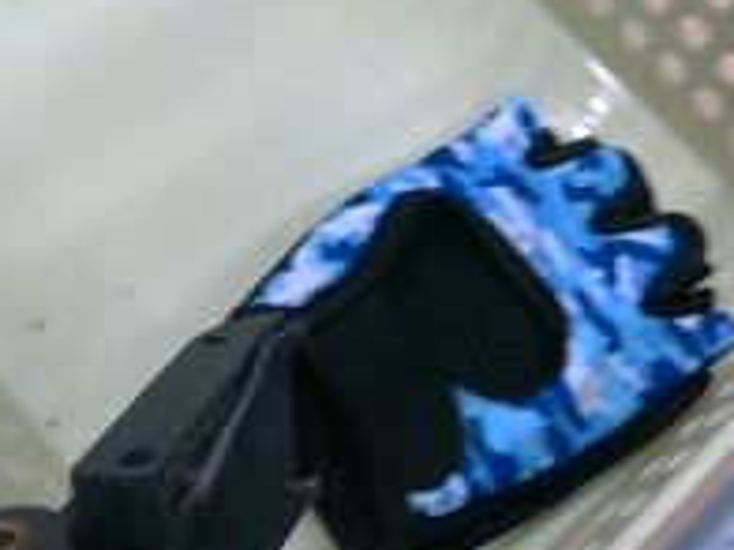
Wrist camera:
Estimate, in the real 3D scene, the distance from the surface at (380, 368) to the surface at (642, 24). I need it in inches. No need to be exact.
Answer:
5 inches.
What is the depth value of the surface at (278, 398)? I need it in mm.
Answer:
96 millimeters.
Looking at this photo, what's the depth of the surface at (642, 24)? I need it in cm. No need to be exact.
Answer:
23 centimeters.
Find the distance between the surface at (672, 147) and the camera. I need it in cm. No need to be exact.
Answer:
24 centimeters.
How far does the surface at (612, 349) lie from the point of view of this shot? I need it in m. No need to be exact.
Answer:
0.19 meters.
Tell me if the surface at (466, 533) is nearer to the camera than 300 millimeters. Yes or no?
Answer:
Yes.
